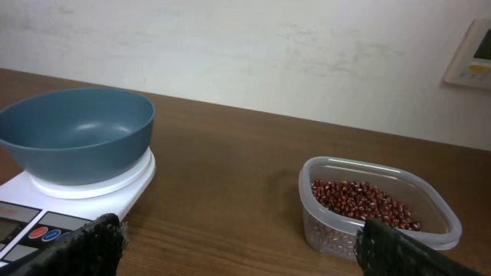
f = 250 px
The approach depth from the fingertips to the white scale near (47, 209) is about 14.1 centimeters.
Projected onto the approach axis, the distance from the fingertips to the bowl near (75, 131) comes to 26.3 centimeters.
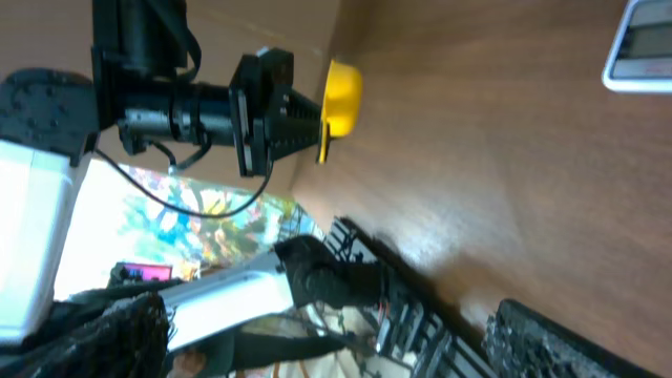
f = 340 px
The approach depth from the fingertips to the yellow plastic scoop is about 20.6 centimeters.
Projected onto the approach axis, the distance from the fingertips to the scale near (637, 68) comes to 19.4 centimeters.
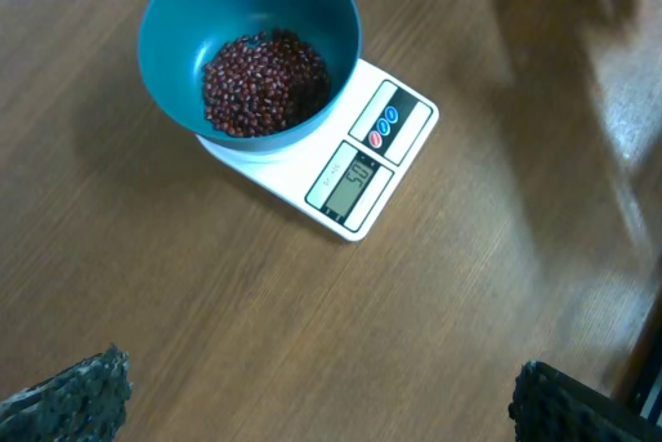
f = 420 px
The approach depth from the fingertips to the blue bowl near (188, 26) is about 32.3 centimeters.
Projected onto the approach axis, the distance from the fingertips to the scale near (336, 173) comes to 29.0 centimeters.
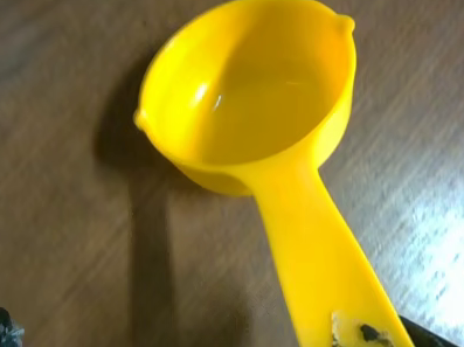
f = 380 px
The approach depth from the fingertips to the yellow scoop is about 7.4 centimeters.
